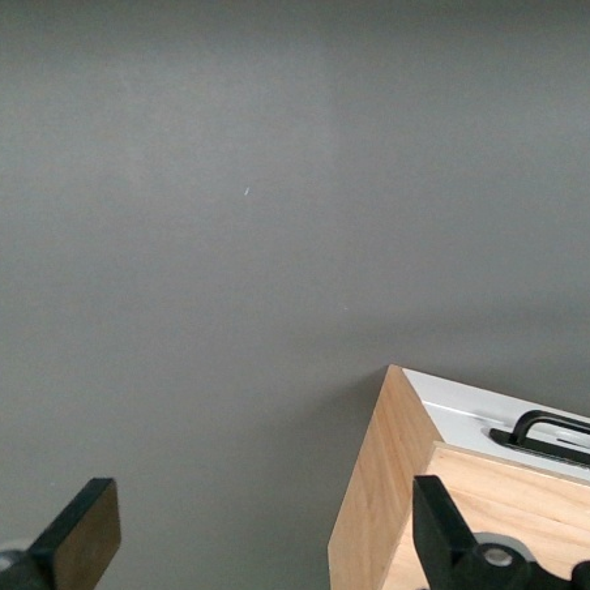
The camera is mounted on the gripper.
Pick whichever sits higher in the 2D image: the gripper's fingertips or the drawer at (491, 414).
the drawer at (491, 414)
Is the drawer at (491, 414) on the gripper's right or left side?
right
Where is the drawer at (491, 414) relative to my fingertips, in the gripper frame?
0.202 m to the right, 0.063 m down, 0.335 m forward
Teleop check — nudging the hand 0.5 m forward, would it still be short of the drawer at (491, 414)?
no
